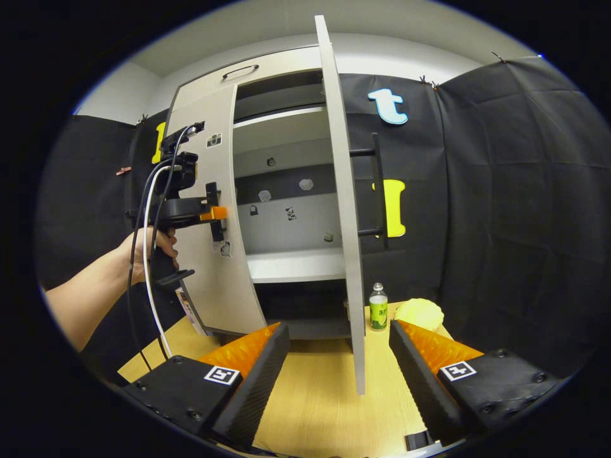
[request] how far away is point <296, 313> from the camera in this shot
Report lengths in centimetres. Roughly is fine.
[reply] 60 centimetres
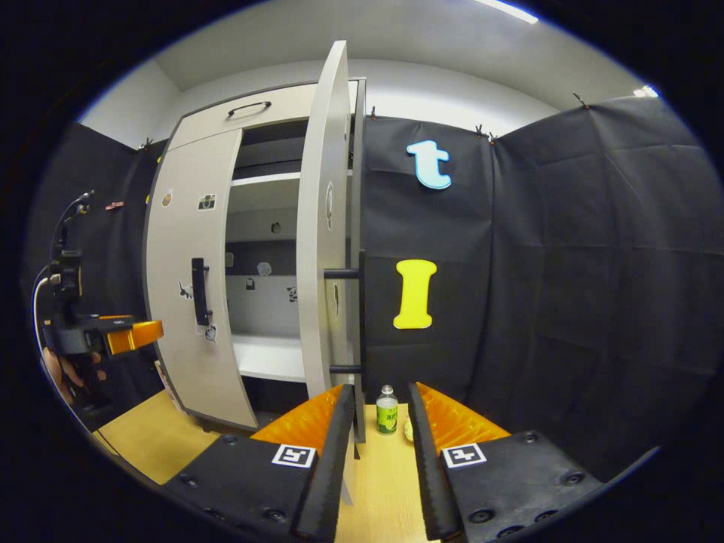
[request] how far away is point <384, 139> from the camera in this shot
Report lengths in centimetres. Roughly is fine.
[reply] 78 centimetres
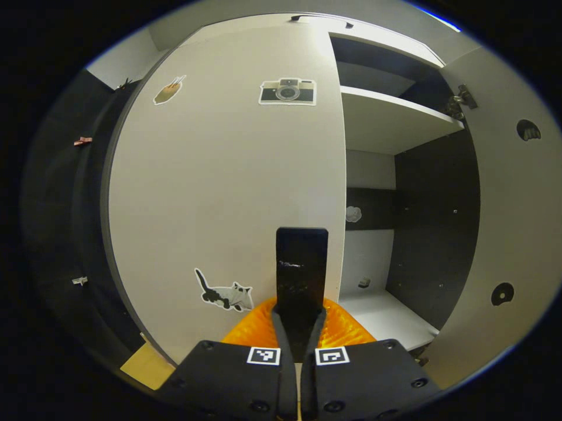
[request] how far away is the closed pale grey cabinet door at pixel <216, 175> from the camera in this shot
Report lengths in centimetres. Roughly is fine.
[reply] 15 centimetres
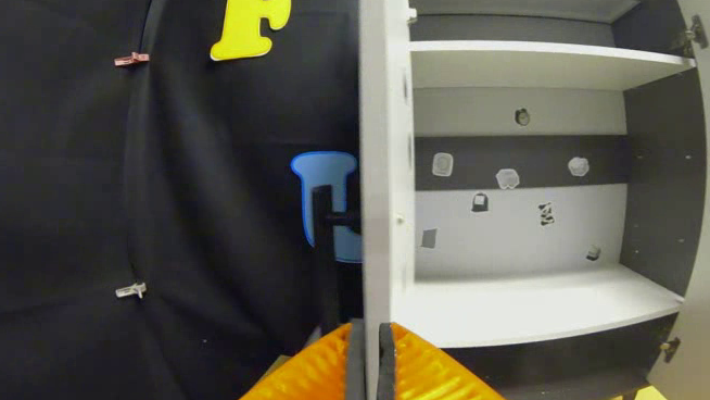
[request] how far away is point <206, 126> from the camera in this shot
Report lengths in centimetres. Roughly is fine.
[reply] 67 centimetres
